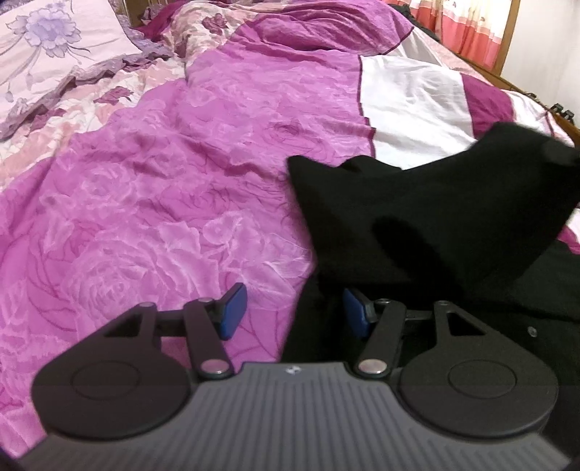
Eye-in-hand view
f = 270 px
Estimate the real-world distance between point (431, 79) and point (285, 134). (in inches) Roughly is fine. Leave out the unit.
20
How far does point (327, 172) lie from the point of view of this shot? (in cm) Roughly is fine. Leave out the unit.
25
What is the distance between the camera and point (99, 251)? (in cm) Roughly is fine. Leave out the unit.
16
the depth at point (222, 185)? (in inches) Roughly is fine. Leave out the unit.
9
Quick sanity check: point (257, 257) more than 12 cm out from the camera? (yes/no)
Yes.
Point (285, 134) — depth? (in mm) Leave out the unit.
341
